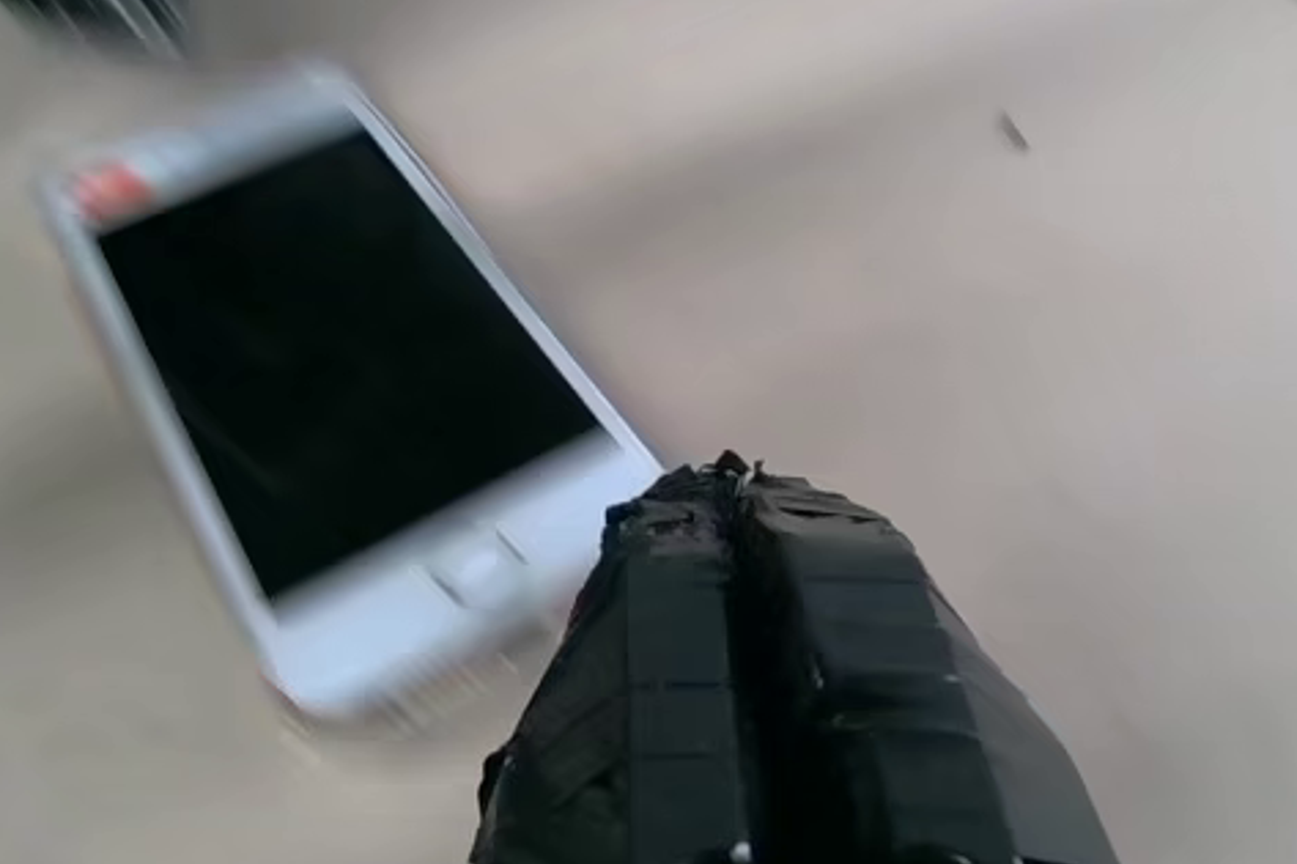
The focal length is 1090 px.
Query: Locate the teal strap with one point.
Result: I can't tell, because I don't see any teal strap.
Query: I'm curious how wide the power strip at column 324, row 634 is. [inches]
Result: I can't spot any power strip.
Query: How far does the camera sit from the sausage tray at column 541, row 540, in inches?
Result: I can't find the sausage tray in this picture.
